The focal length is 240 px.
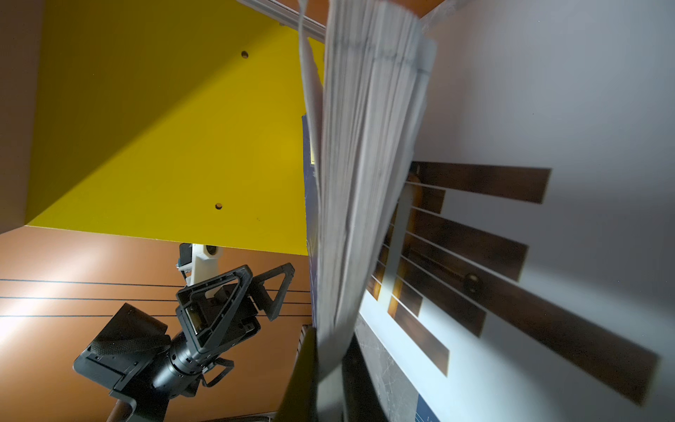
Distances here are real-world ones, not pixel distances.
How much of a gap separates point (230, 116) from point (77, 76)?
0.103m

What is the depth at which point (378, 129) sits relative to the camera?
6.7 centimetres

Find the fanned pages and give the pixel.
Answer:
[365,146]

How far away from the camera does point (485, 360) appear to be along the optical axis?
0.283 feet

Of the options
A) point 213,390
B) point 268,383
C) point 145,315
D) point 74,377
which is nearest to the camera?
point 145,315

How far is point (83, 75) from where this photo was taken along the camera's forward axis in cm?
17.3

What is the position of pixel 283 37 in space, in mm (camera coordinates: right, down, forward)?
(-41, -141, 214)

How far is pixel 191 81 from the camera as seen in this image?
0.196m

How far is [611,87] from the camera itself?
2.56 inches

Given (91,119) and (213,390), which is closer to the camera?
(91,119)

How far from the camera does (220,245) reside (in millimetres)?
228

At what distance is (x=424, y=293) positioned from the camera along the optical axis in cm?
11.6

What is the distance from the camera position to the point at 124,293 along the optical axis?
1.776 ft

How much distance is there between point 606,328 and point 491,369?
37mm

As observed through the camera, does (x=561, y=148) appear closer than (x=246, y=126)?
Yes

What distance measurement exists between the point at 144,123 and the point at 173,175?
43 mm

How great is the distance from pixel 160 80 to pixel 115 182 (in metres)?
0.085

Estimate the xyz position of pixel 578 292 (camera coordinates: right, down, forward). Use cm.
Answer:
(7.0, 2.3, 6.6)
